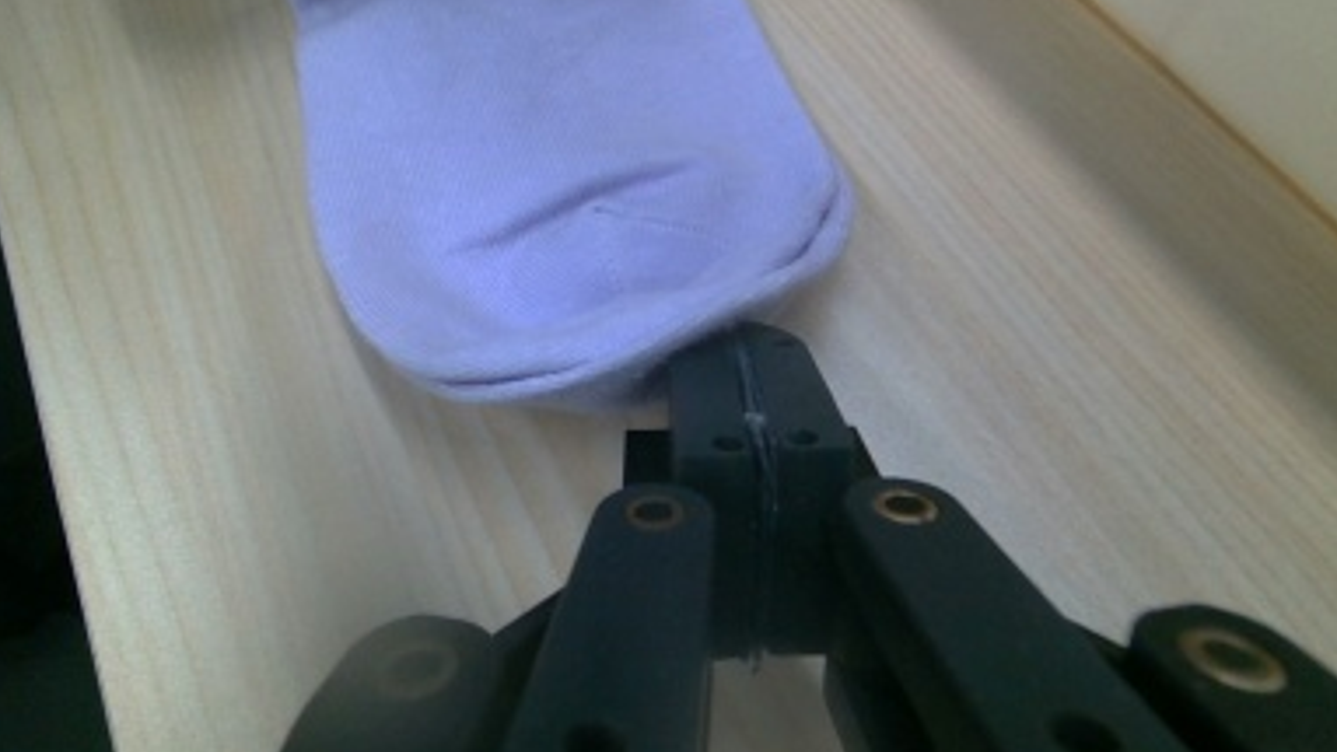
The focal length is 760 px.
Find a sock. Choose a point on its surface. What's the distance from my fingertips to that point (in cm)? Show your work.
Where the fingertips would meet: at (724, 386), depth ~ 11.2 cm
Sock: at (579, 190), depth ~ 11.4 cm
Ahead = object depth - fingertip depth = 11.4 - 11.2 = 0.2 cm
Right of the fingertips ~ -2.1 cm
Down from the fingertips ~ -2.9 cm
Straight-line distance = sqrt(ahead**2 + right**2 + down**2) = sqrt(0.2**2 + (-2.1)**2 + (-2.9)**2) = 3.6 cm
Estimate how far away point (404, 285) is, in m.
0.107
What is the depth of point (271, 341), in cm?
12.5
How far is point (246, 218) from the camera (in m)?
0.135
